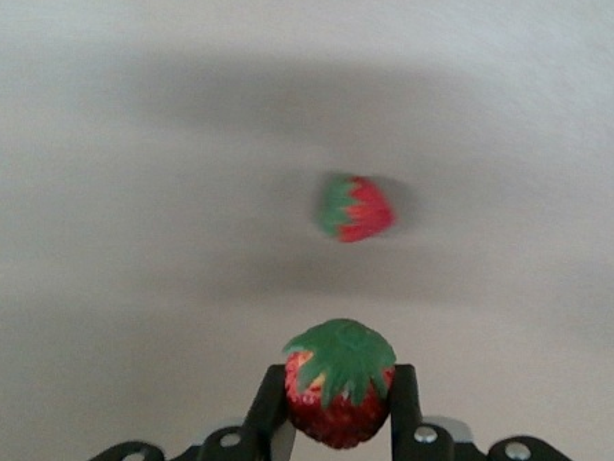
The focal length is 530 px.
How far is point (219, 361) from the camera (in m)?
0.290
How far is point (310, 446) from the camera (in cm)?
29.8
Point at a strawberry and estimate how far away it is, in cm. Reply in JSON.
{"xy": [340, 362], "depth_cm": 13.5}
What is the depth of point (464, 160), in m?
0.252
